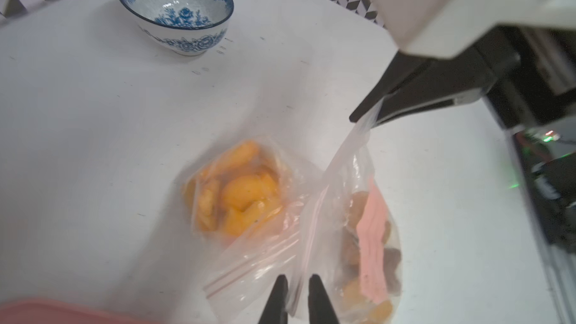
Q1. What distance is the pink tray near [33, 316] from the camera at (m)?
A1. About 0.137 metres.

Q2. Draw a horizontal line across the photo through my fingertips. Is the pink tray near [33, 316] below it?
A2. Yes.

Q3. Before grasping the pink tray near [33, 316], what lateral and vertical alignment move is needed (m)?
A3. 0.163 metres left, 0.061 metres down.

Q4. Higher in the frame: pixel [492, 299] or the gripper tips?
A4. The gripper tips.

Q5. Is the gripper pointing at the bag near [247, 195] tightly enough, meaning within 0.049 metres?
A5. Yes.

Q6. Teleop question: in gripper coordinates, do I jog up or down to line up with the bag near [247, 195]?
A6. Down.

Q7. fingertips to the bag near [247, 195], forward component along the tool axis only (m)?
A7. About 0.085 metres.

